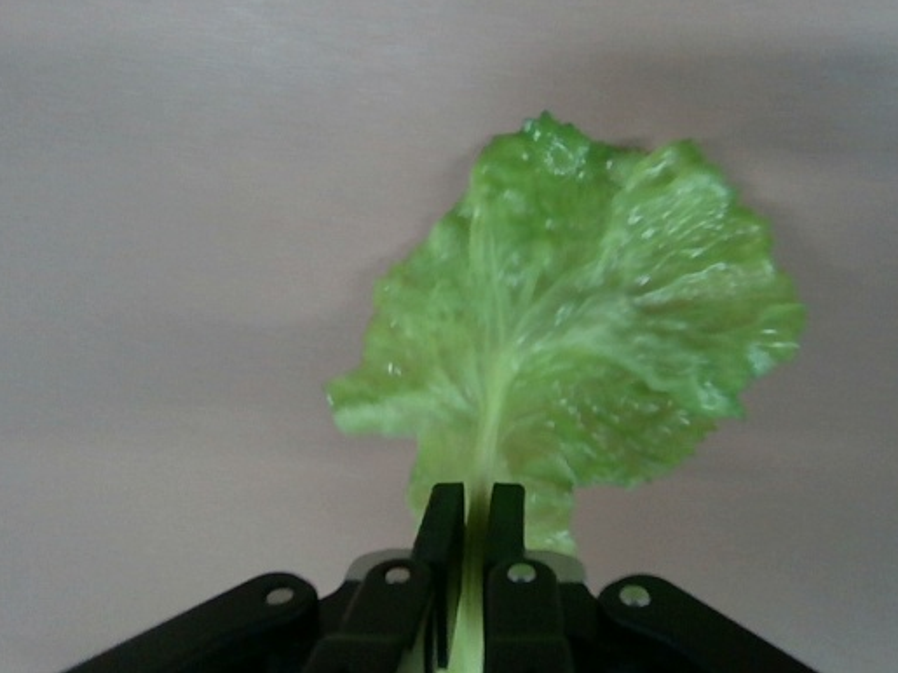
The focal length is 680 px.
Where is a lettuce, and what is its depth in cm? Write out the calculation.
Pixel: (588, 312)
Opposite edges: (416, 461), (723, 179)
Span in pixels = √((723 − 416)² + (461 − 179)²) = 417 px
Physical span ≈ 12.3 cm
Distance from the camera = focal length × physical span / span in pixels = 680 × 12.3 / 417 = 20.1 cm
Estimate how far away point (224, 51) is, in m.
0.21
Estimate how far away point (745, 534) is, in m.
0.26
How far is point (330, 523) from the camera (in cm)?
26.8
